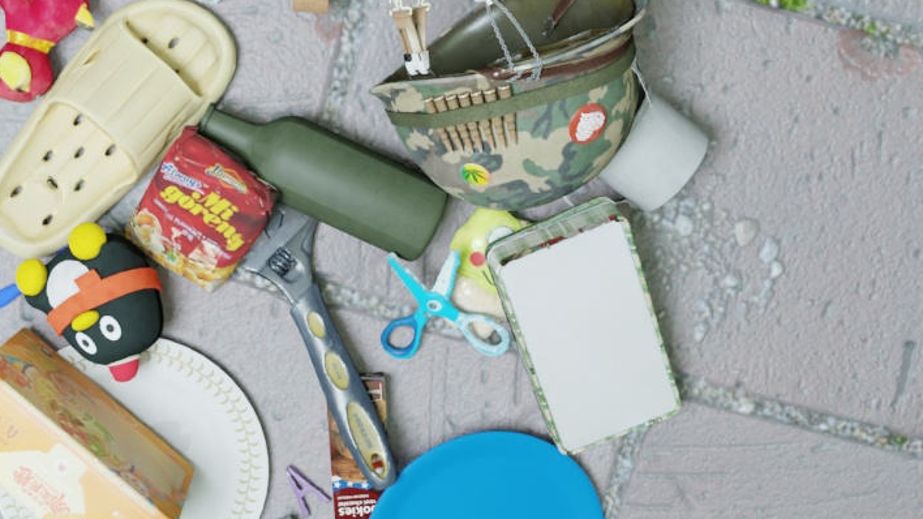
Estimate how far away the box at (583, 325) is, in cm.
99.0
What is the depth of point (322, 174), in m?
0.94
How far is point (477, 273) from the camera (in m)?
0.98
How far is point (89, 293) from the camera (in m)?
0.93
